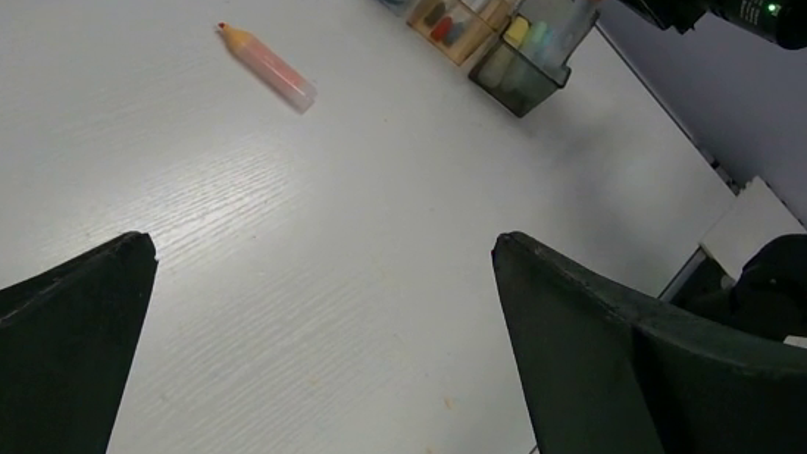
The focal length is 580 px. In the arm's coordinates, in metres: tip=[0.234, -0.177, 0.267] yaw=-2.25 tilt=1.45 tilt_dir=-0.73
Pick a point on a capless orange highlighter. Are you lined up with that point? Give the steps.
Capless orange highlighter: at (263, 62)
Where the gripper would land, going straight down: (181, 408)
Offset right in the picture ≈ 0.026 m
Offset up in the picture ≈ 0.275 m
Picture right, in the arm's axes = (cos(yaw), sin(yaw)) = (cos(-2.25), sin(-2.25)) = (-0.628, -0.778)
Picture up, in the arm's axes = (-sin(yaw), cos(yaw)) = (0.778, -0.628)
Move = offset right × picture right + offset up × picture up = 0.026 × (-0.628, -0.778) + 0.275 × (0.778, -0.628) = (0.198, -0.193) m
Goal = tip + move = (0.234, -0.177) + (0.198, -0.193) = (0.432, -0.370) m
Distance to move = √(0.198² + (-0.193)²) = 0.277 m
Lined up (within 0.02 m)? 0.277 ≥ 0.02, so no
